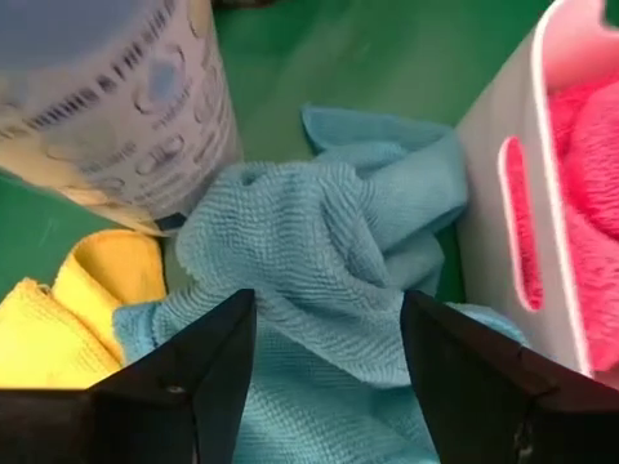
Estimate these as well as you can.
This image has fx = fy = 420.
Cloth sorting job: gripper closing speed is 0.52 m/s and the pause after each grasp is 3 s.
Relative to the bright blue towel @ 312,245, how far back does the spot at pixel 597,187 sit? No need to be exact. -> 3 cm
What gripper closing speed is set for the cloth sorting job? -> The gripper closing speed is set to 0.52 m/s.
What is the depth separation between the spot at pixel 568,264 and the white tub @ 495,168, the farther of the two? No need to be exact. -> 3 cm
is the spot @ 56,89 closer than 7 cm to the camera
Answer yes or no. -> yes
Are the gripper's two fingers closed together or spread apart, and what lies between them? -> The fingers are spread apart, with part of the blue cloth between them.
For my depth test, please say which of the spot at pixel 560,248 and the spot at pixel 237,337 is the farther object. -> the spot at pixel 560,248
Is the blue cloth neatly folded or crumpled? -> The blue cloth is crumpled.
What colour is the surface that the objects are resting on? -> Green
